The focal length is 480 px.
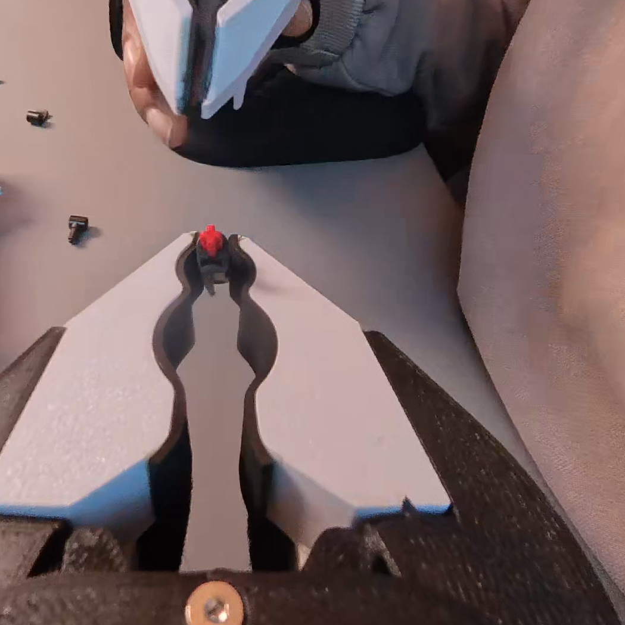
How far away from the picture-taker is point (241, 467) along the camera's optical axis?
0.17 metres

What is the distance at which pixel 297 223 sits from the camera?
0.26 metres

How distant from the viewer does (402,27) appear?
0.28 m

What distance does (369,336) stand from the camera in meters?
0.10

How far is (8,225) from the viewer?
0.21 meters

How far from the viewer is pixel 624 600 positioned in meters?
0.19

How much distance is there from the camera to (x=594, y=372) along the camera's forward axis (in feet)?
0.64

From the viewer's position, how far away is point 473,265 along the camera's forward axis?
247 millimetres

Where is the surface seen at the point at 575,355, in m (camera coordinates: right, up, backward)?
(0.092, -0.015, -0.202)

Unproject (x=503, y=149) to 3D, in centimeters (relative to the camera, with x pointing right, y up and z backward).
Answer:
(8.3, 7.7, -24.0)

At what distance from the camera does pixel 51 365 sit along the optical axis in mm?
79

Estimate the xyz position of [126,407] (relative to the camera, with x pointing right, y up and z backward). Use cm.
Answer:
(-3.1, -1.5, -7.5)
